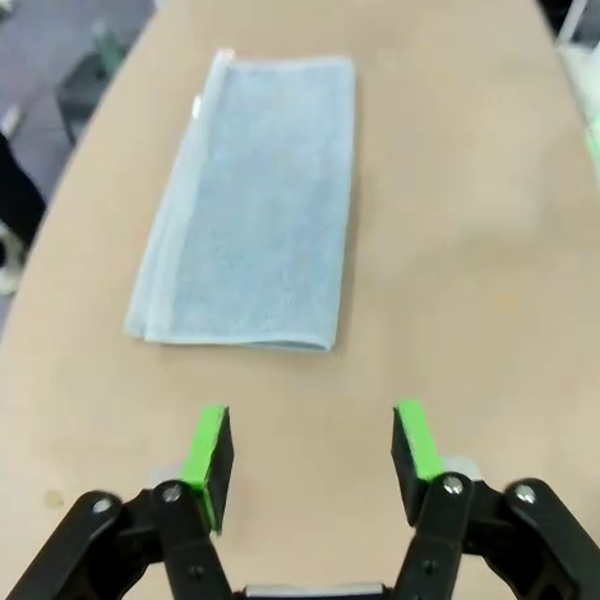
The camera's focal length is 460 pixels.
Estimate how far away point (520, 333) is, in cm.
37.5
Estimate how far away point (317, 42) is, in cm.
53.0
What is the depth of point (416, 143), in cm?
45.9
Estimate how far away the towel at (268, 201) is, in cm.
45.0
